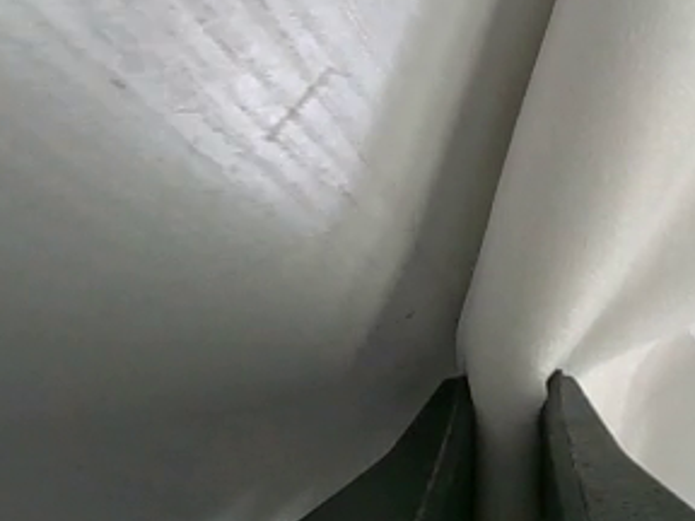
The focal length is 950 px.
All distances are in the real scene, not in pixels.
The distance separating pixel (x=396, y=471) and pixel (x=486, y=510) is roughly 4.0 centimetres.
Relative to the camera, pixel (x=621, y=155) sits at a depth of 12.1 centimetres.
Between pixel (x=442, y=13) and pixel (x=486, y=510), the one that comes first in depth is pixel (x=442, y=13).
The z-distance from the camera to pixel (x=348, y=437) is 14.1 centimetres.
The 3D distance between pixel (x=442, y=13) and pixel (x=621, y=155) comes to 3.0 centimetres.
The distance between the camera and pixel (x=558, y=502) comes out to 9.4 centimetres.
